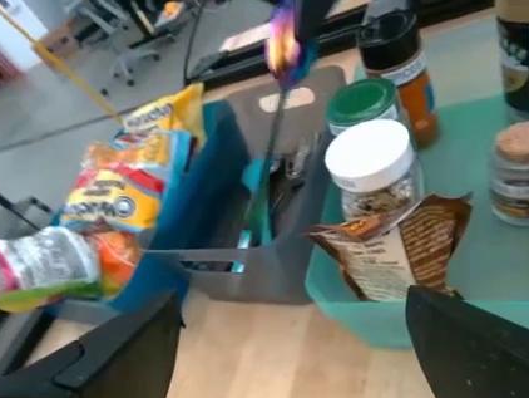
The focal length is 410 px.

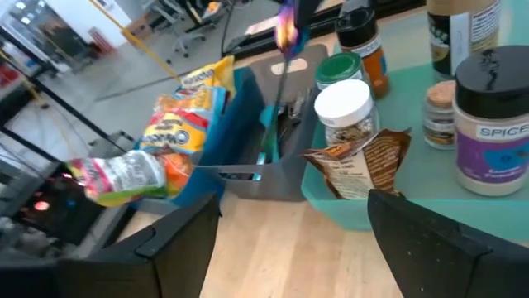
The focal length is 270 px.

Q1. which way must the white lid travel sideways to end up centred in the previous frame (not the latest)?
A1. left

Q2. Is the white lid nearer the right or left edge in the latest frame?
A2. right

